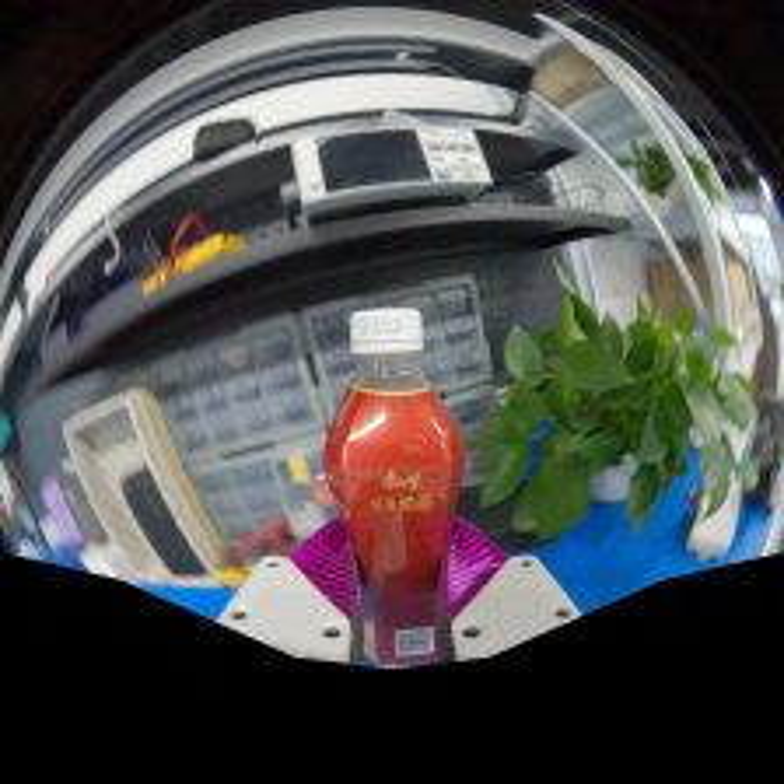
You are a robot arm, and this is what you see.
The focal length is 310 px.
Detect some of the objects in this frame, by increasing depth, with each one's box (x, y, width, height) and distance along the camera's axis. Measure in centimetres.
1. black shelf: [28, 203, 602, 189], 30.6 cm
2. black shelf: [0, 112, 578, 270], 40.0 cm

